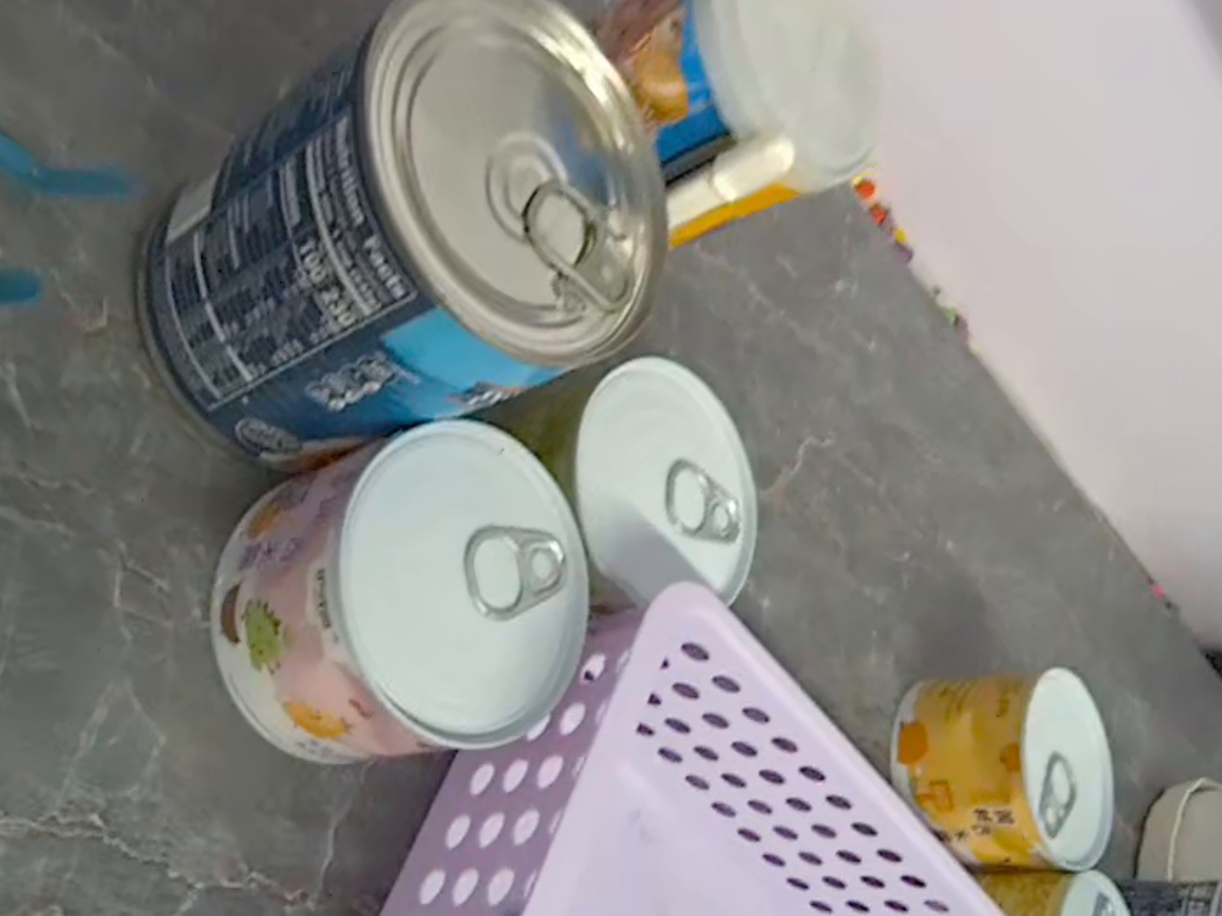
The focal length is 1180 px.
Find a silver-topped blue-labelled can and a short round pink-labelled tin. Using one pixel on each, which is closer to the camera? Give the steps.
Silver-topped blue-labelled can: at (413, 249), depth ≈ 23.8 cm
Short round pink-labelled tin: at (401, 591), depth ≈ 27.4 cm
Comparison: 23.8 < 27.4
Closer: silver-topped blue-labelled can
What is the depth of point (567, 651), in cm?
30.6
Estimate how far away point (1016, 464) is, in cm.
64.4
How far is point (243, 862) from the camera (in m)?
0.298
